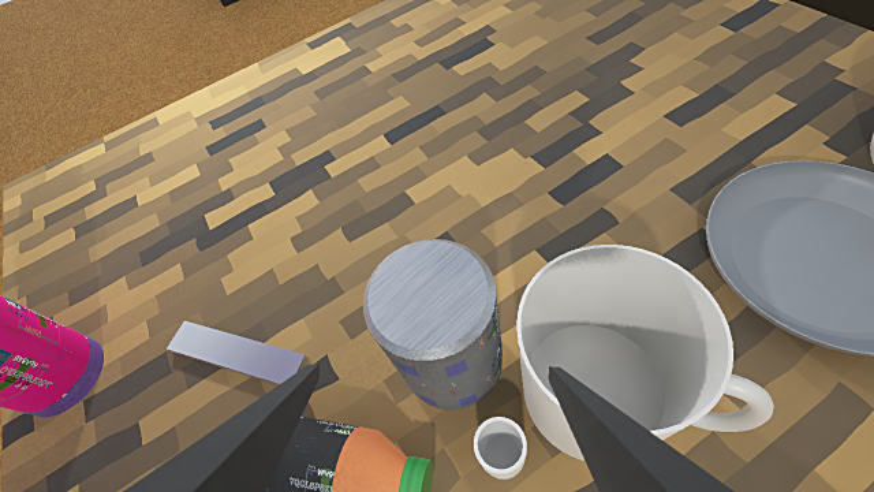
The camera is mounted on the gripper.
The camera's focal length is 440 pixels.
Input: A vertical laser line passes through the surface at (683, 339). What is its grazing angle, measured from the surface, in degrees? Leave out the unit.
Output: 2
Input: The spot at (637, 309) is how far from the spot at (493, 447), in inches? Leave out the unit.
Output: 5
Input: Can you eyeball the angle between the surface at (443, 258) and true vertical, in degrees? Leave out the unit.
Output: 90
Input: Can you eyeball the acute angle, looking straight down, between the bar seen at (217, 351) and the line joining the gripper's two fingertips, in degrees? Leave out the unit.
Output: 17
